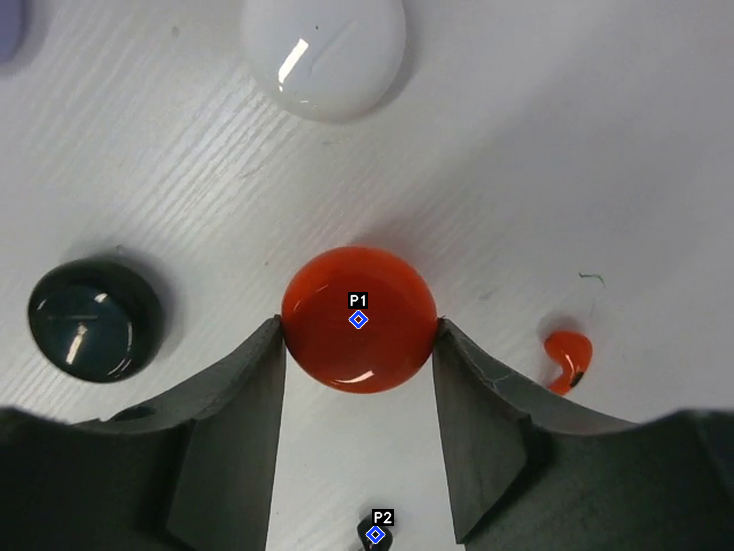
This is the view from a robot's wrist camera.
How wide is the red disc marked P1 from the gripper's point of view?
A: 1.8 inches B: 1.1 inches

A: 1.8 inches

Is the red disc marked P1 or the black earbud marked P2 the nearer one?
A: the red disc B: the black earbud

A: the red disc

